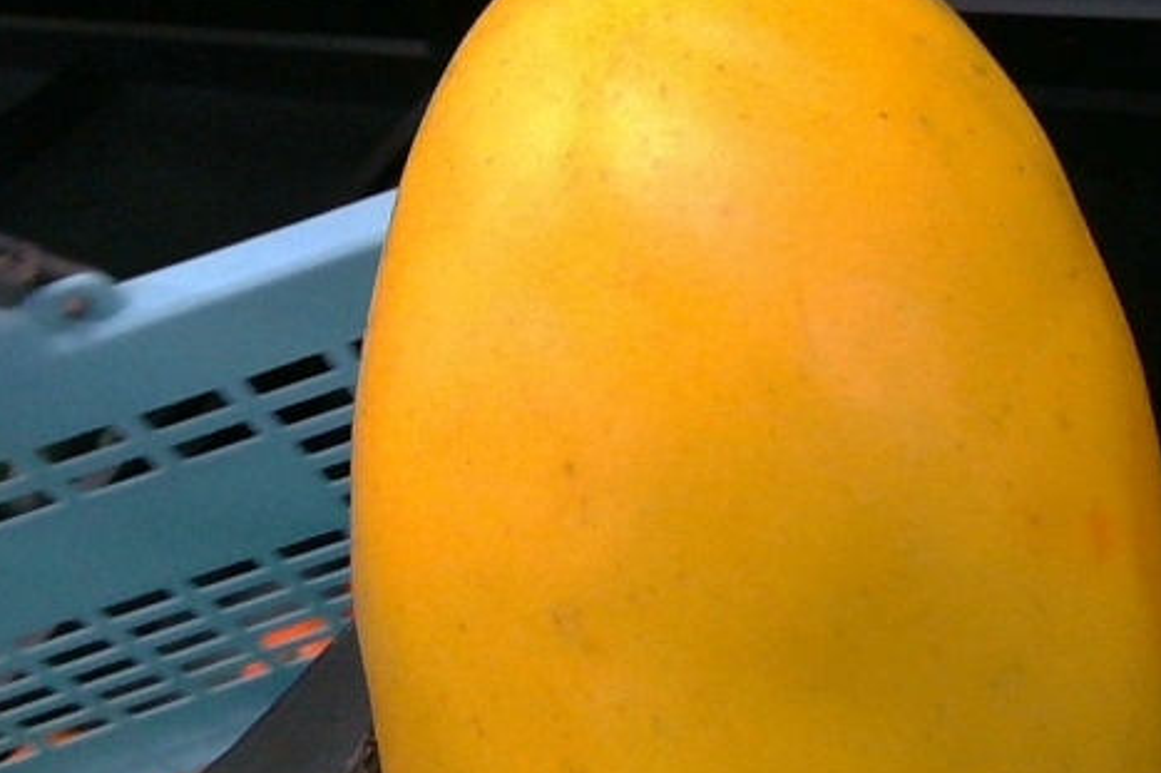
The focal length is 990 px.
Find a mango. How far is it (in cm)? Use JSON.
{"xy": [764, 458], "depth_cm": 6.0}
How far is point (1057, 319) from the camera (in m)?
0.065
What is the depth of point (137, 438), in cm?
26.6
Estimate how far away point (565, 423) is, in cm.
6.1
